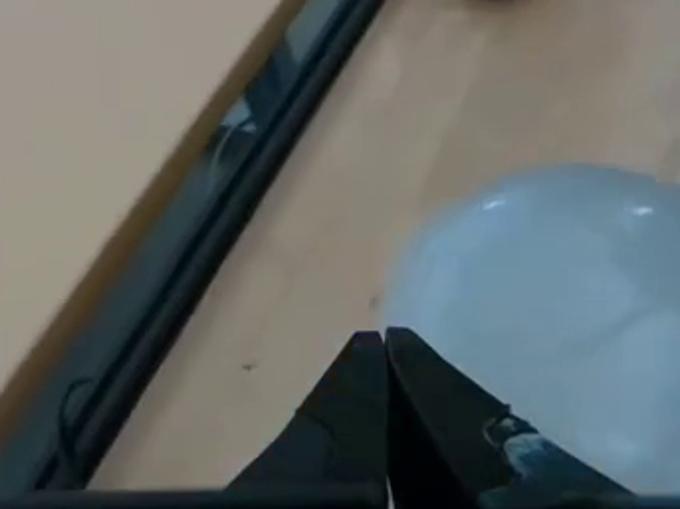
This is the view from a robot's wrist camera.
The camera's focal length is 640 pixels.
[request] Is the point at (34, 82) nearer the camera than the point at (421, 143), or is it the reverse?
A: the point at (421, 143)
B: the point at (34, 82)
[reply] A
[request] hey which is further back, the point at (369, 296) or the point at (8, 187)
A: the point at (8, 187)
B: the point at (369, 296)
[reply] A
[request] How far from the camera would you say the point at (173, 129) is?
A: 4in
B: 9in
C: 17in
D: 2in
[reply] C
